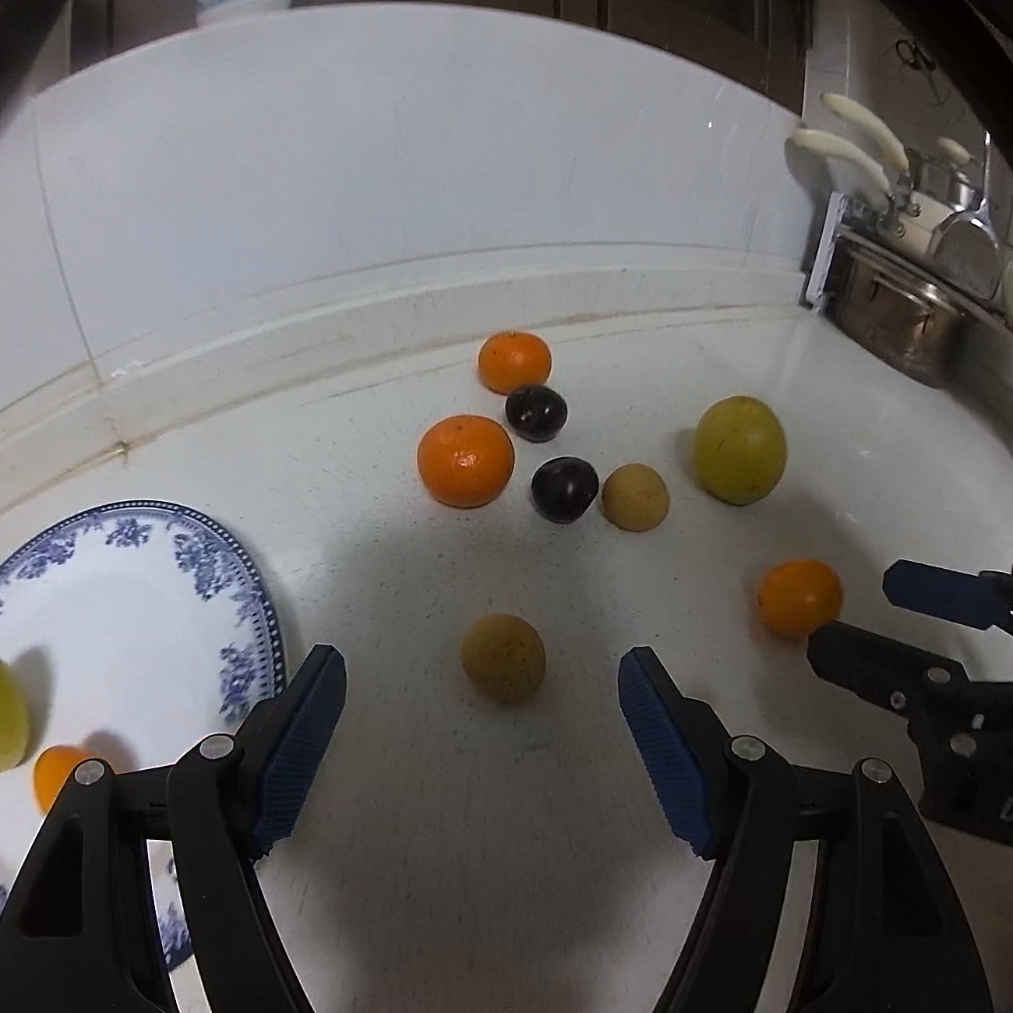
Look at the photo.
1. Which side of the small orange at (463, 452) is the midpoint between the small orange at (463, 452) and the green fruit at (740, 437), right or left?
right
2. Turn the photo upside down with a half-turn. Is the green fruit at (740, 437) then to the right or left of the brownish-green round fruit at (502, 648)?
left
